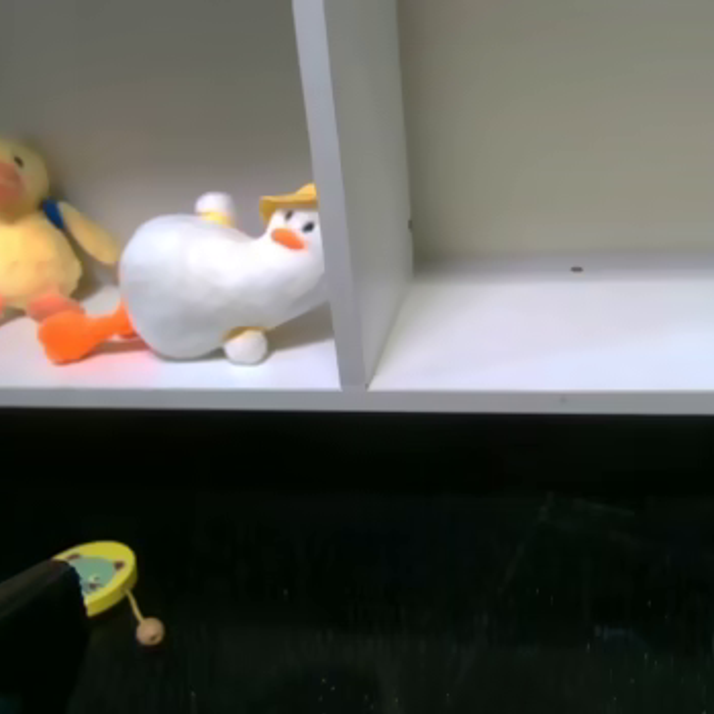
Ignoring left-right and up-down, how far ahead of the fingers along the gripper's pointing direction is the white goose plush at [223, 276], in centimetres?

The along-axis distance from the fingertips to the white goose plush at [223, 276] works out to 24.1cm.

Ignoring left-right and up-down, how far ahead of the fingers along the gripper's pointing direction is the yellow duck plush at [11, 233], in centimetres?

The along-axis distance from the fingertips to the yellow duck plush at [11, 233] works out to 33.0cm.

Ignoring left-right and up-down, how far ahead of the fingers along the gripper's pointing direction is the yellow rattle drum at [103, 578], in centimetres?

The along-axis distance from the fingertips to the yellow rattle drum at [103, 578] works out to 16.5cm.

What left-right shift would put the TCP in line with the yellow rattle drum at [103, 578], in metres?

The left-right offset of the yellow rattle drum at [103, 578] with respect to the end effector is 0.151m to the left.

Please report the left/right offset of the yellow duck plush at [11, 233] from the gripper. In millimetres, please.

The lateral move that lines the hand up with the yellow duck plush at [11, 233] is 252mm to the left.

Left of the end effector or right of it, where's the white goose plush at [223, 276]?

To line up with the white goose plush at [223, 276], the gripper must shift left.

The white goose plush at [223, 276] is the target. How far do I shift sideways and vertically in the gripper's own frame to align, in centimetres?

To line the gripper up with the white goose plush at [223, 276] in its own frame, it should move 9.4cm to the left and 4.1cm down.

